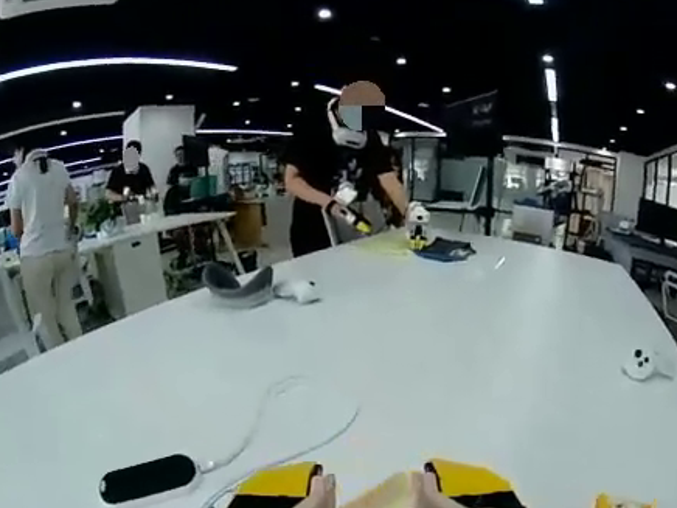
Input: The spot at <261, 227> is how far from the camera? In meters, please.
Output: Somewhere near 4.469m.
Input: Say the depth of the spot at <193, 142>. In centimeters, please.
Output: Roughly 327.6cm from the viewpoint.
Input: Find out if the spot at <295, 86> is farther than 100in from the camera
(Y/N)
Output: Y
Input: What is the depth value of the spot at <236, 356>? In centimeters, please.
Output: The spot at <236, 356> sits about 50.8cm away.
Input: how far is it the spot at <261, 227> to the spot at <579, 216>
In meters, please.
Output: I'd say 4.857m.
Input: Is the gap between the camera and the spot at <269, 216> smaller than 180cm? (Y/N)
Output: N
